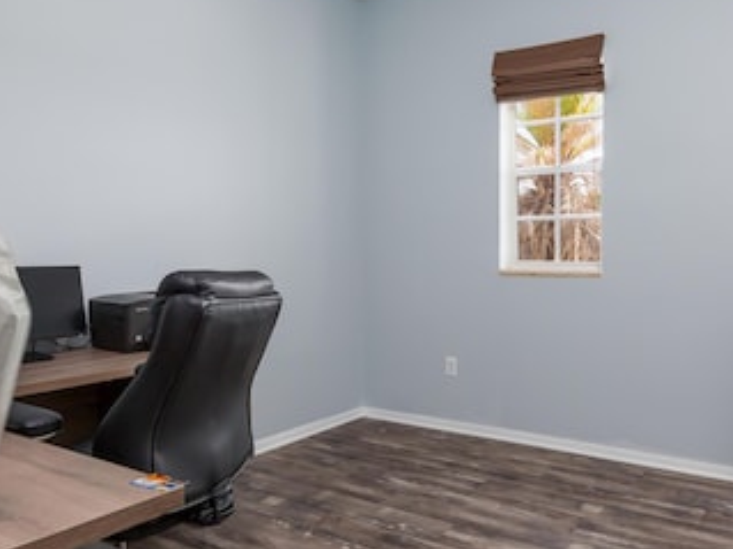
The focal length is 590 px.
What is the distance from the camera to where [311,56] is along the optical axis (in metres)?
3.94

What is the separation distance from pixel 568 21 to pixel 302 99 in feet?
5.61

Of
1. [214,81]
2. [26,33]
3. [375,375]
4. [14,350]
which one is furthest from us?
[375,375]

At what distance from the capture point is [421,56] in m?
4.01

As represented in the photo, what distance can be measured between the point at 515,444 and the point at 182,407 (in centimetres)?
243

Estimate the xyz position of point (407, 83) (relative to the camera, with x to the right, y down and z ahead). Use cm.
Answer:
(32, -131, 408)

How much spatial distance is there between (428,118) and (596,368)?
1965mm

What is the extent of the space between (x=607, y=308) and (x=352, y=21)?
2.66 metres

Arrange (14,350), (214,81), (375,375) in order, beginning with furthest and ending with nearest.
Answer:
(375,375) > (214,81) > (14,350)

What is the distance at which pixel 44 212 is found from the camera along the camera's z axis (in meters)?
2.74

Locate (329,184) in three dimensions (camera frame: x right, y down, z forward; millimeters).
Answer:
(-214, -609, 4105)

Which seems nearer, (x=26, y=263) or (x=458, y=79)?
(x=26, y=263)

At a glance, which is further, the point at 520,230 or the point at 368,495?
the point at 520,230

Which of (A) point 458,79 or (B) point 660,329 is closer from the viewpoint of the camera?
(B) point 660,329

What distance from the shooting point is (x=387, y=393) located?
13.9ft

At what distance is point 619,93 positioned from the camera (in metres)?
3.18

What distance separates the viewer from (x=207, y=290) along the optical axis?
1644mm

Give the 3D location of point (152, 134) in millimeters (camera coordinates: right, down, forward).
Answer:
(-1032, -699, 3126)

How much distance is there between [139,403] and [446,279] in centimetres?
254

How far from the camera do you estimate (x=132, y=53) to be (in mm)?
3028

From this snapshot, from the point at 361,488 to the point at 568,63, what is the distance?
8.49ft

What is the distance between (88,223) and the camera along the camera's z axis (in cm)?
289

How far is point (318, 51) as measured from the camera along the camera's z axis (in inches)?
157
